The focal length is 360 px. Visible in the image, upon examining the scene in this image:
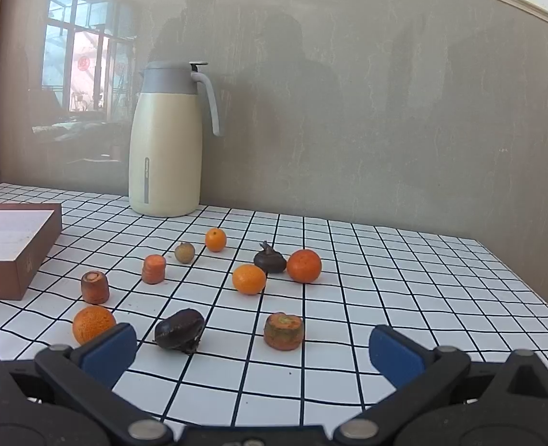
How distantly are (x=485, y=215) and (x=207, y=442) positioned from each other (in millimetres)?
809

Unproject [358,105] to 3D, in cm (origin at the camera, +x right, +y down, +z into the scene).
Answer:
(16.5, -23.0, 66.7)

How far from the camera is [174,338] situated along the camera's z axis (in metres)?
0.272

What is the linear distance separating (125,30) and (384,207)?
671 mm

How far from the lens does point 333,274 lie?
0.474 metres

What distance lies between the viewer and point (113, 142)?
2.376 feet

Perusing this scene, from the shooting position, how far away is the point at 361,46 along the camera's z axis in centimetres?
63.2

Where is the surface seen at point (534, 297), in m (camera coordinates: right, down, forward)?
(0.413, 0.110, 0.448)

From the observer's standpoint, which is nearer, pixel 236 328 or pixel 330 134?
pixel 236 328

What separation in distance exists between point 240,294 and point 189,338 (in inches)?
4.94

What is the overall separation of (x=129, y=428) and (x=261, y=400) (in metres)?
0.215

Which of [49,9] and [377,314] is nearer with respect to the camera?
[377,314]

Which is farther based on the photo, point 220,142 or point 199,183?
point 220,142

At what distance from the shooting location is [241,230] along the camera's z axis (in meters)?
0.598

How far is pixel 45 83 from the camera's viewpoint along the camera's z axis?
2.275 ft

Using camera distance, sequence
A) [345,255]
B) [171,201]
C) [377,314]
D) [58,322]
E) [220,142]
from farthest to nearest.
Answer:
[220,142], [171,201], [345,255], [377,314], [58,322]

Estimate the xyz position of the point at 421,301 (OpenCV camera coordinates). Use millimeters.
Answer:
(187, 97, 419)

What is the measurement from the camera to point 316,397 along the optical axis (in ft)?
0.831

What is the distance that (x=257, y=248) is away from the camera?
0.530 m

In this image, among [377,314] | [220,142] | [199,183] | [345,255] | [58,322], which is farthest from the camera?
[220,142]

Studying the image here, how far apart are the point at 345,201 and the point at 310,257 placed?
1.037ft

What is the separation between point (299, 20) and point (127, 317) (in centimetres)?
61.0

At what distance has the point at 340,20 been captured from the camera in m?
0.621
